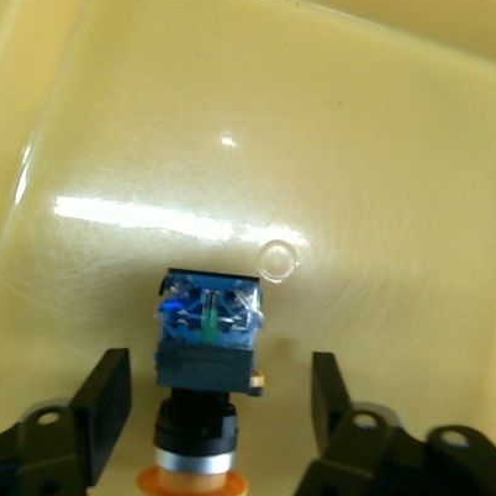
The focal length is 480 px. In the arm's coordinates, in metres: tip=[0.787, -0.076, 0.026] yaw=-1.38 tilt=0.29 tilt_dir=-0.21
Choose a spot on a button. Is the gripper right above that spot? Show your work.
Button: pixel (209, 336)
Spot straight below the gripper: (223, 375)
Error right in the image ~ -0.004 m
Error up in the image ~ 0.014 m
Image right, in the arm's axes = (cos(yaw), sin(yaw)) = (cos(-1.38), sin(-1.38)) = (0.190, -0.982)
Image up, in the arm's axes = (-sin(yaw), cos(yaw)) = (0.982, 0.190)
Move = error right * image right + error up * image up = -0.004 * (0.190, -0.982) + 0.014 * (0.982, 0.190) = (0.013, 0.007) m
Goal = tip + move = (0.787, -0.076) + (0.013, 0.007) = (0.800, -0.069) m
Length of the move = sqrt(0.013**2 + 0.007**2) = 0.015 m
Lined up (within 0.02 m)? 0.015 < 0.02, so yes
